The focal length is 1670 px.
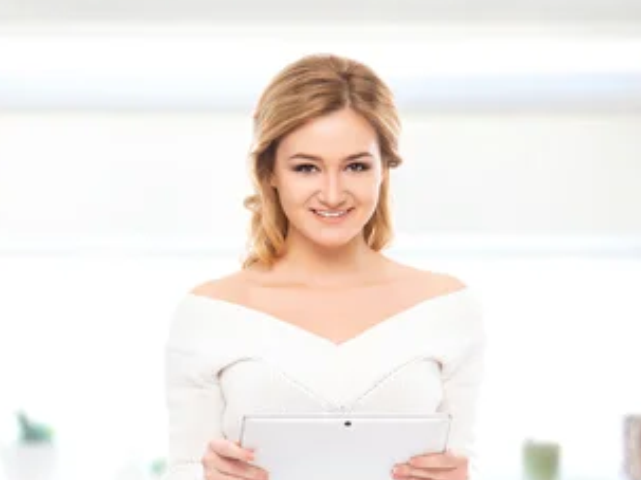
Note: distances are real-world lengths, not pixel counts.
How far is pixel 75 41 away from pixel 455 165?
1.40 meters

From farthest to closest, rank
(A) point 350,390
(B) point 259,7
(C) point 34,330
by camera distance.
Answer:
(C) point 34,330
(B) point 259,7
(A) point 350,390

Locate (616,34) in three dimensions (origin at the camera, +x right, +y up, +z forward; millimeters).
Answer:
(912, 631, 5208)

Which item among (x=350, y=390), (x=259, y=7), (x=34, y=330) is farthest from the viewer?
(x=34, y=330)

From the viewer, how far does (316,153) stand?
8.63 ft

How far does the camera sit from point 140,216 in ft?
18.4

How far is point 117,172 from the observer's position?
18.4ft

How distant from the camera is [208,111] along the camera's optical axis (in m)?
5.60

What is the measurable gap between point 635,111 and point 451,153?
63 centimetres

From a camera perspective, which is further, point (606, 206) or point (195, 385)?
point (606, 206)

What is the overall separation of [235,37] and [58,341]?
1.46 meters

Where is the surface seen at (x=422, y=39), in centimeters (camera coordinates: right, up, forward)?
(31, 61, 515)

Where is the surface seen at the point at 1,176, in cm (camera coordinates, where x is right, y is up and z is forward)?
(-108, 21, 560)

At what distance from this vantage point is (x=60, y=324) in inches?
234

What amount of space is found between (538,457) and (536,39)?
1.44 meters

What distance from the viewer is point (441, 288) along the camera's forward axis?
9.00ft

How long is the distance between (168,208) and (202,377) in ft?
9.90

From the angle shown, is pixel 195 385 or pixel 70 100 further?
pixel 70 100

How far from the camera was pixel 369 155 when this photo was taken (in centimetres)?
265

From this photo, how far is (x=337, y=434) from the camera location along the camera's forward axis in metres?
2.23

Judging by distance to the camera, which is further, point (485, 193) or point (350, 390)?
point (485, 193)

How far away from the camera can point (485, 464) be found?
5.94 m

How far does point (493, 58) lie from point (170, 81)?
3.22ft
